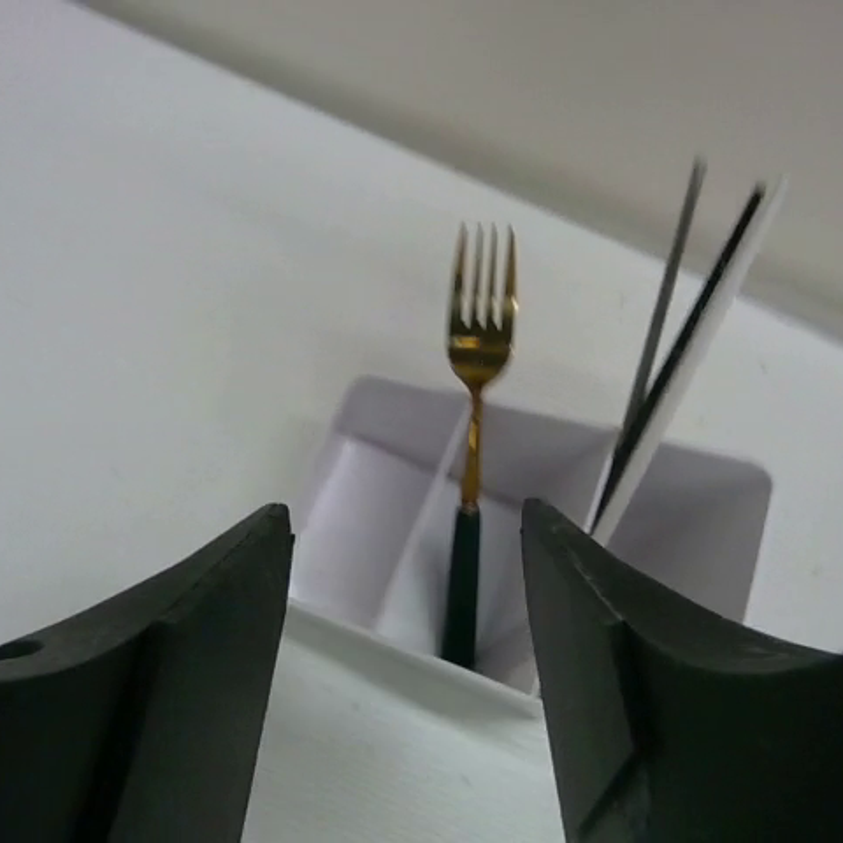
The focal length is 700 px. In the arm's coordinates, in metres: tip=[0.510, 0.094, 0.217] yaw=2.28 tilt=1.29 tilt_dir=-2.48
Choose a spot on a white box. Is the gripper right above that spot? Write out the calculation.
White box: at (374, 518)
Where the gripper would land: (357, 629)
Offset right in the image ≈ 0.007 m
Offset up in the image ≈ 0.051 m
Image right, in the arm's axes = (cos(yaw), sin(yaw)) = (cos(2.28), sin(2.28)) = (-0.651, 0.759)
Image up, in the arm's axes = (-sin(yaw), cos(yaw)) = (-0.759, -0.651)
Move = offset right × image right + offset up × image up = 0.007 × (-0.651, 0.759) + 0.051 × (-0.759, -0.651) = (-0.043, -0.028) m
New position = tip + move = (0.510, 0.094) + (-0.043, -0.028) = (0.467, 0.066) m
Length of the move = √((-0.043)² + (-0.028)²) = 0.051 m
Lined up (within 0.02 m)? 0.051 ≥ 0.02, so no
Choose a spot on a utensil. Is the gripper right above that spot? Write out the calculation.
Utensil: at (634, 448)
Where the gripper would land: (357, 629)
Offset right in the image ≈ 0.083 m
Offset up in the image ≈ 0.043 m
Image right, in the arm's axes = (cos(yaw), sin(yaw)) = (cos(2.28), sin(2.28)) = (-0.651, 0.759)
Image up, in the arm's axes = (-sin(yaw), cos(yaw)) = (-0.759, -0.651)
Move = offset right × image right + offset up × image up = 0.083 × (-0.651, 0.759) + 0.043 × (-0.759, -0.651) = (-0.087, 0.035) m
New position = tip + move = (0.510, 0.094) + (-0.087, 0.035) = (0.423, 0.129) m
Length of the move = √((-0.087)² + 0.035²) = 0.094 m
Lined up (within 0.02 m)? 0.094 ≥ 0.02, so no
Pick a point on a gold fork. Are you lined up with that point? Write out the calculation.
Gold fork: at (480, 343)
Where the gripper would land: (357, 629)
Offset right in the image ≈ 0.034 m
Offset up in the image ≈ 0.084 m
Image right, in the arm's axes = (cos(yaw), sin(yaw)) = (cos(2.28), sin(2.28)) = (-0.651, 0.759)
Image up, in the arm's axes = (-sin(yaw), cos(yaw)) = (-0.759, -0.651)
Move = offset right × image right + offset up × image up = 0.034 × (-0.651, 0.759) + 0.084 × (-0.759, -0.651) = (-0.086, -0.029) m
New position = tip + move = (0.510, 0.094) + (-0.086, -0.029) = (0.424, 0.065) m
Length of the move = √((-0.086)² + (-0.029)²) = 0.091 m
Lined up (within 0.02 m)? 0.091 ≥ 0.02, so no
